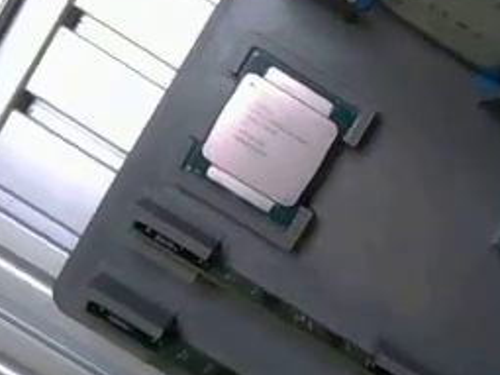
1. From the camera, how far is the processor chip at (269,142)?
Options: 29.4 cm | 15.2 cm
29.4 cm
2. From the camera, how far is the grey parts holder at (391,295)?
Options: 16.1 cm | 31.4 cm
31.4 cm
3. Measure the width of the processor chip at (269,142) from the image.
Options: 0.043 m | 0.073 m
0.043 m
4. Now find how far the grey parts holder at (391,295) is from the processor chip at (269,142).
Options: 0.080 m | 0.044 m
0.080 m
